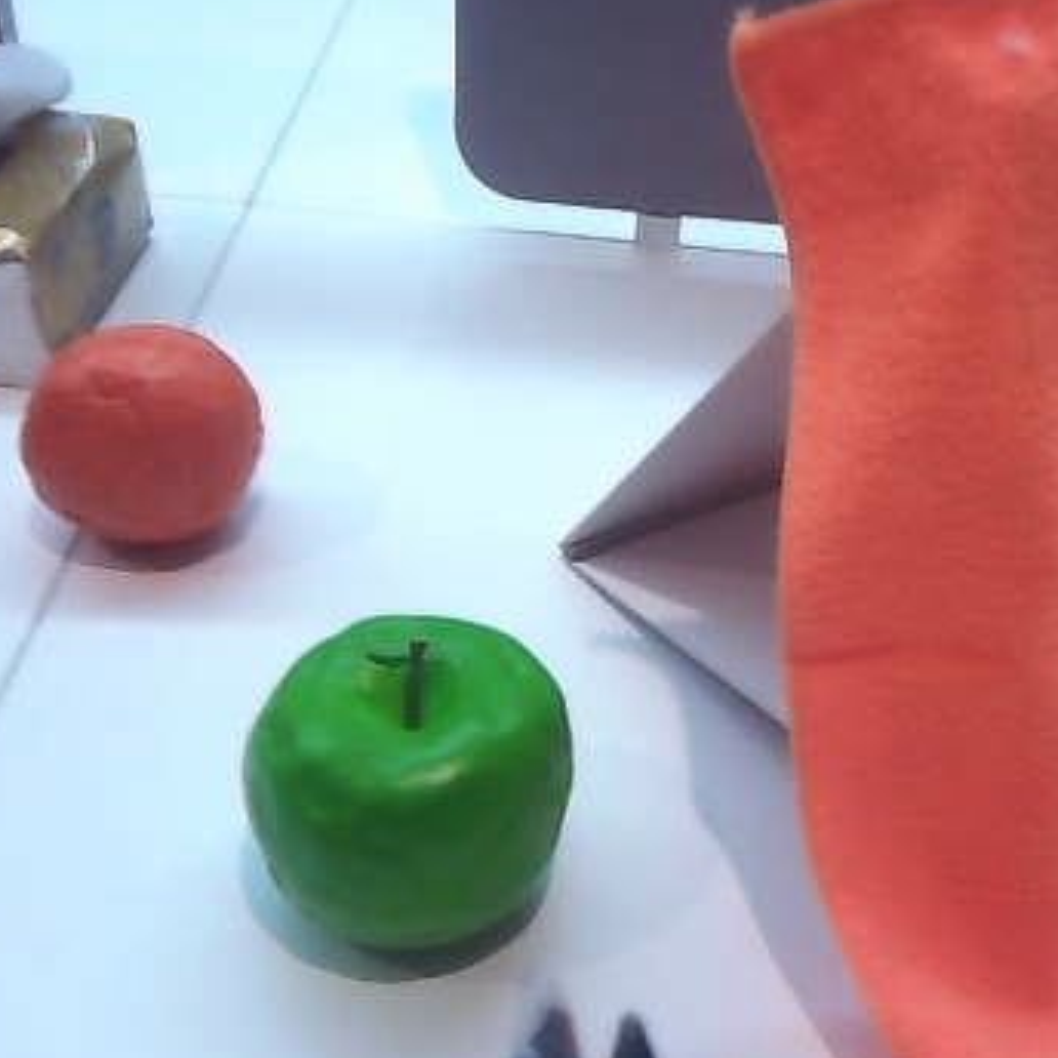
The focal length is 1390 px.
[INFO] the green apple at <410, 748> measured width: 3.0 inches
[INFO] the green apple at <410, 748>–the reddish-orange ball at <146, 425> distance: 6.7 inches
